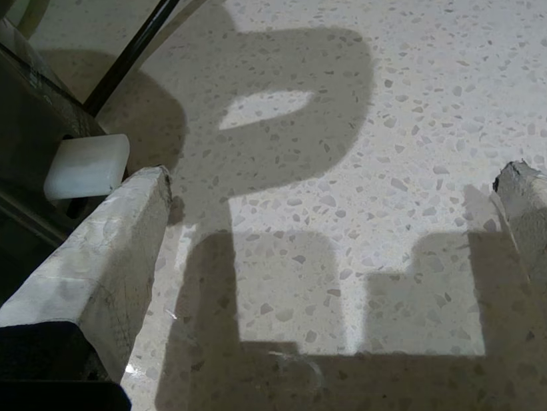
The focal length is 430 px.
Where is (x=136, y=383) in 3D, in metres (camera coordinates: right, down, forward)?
(-0.040, 0.052, 0.128)

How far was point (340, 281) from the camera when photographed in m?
0.131

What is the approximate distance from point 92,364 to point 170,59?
0.513 ft

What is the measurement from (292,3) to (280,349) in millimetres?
163

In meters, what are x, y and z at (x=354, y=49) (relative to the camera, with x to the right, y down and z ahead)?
(0.035, -0.067, 0.182)

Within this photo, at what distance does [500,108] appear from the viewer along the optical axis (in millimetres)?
151

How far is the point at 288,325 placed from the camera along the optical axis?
0.128 meters

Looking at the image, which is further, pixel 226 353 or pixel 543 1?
pixel 543 1

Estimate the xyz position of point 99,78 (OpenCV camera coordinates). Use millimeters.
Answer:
(-81, -60, 206)

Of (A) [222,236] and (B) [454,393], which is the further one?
(A) [222,236]

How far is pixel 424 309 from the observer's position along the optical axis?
12.1cm

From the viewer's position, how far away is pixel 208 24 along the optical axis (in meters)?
0.212

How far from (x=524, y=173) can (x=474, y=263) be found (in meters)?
0.030

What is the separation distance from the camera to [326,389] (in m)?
0.117

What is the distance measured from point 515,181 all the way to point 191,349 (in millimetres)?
105

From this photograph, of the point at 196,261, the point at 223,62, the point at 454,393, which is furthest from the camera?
the point at 223,62

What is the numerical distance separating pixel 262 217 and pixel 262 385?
5.4 cm

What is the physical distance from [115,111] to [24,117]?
85 millimetres

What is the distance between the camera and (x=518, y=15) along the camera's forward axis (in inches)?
6.79

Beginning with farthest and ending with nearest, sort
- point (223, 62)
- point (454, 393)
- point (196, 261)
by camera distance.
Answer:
1. point (223, 62)
2. point (196, 261)
3. point (454, 393)

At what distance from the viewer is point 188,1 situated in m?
0.225

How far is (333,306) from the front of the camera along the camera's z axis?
128 mm

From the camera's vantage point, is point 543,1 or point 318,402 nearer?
point 318,402
